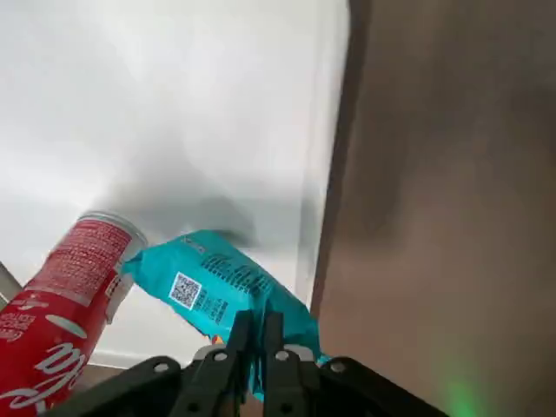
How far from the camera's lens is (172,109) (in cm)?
17.0

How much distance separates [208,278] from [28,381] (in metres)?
0.091

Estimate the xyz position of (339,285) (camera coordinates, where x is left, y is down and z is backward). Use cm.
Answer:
(-4.5, 5.7, -25.2)

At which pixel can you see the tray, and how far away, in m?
(175, 95), 0.165 m

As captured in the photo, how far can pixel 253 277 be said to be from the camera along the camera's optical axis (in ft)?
0.534

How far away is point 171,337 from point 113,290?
157mm

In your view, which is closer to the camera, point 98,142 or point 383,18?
point 383,18

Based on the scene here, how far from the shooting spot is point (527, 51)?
0.136 meters

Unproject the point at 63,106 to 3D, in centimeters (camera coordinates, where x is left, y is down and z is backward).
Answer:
(11.4, -5.5, -17.6)

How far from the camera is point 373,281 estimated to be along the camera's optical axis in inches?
9.62

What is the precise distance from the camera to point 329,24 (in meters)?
0.137

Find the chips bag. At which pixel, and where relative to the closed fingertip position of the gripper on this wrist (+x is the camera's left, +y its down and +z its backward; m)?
(221, 281), offset (0.019, -0.021, -0.004)

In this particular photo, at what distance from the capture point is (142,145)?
18.7 cm

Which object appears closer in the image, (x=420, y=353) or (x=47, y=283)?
(x=47, y=283)

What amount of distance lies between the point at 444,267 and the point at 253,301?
14.4 cm

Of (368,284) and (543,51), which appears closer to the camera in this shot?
(543,51)

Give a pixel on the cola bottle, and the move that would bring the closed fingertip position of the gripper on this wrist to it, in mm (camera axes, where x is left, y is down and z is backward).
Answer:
[60, 296], offset (108, -8, -22)

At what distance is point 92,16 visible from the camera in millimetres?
145

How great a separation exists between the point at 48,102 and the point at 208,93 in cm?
8.8

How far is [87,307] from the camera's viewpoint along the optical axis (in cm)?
18.4
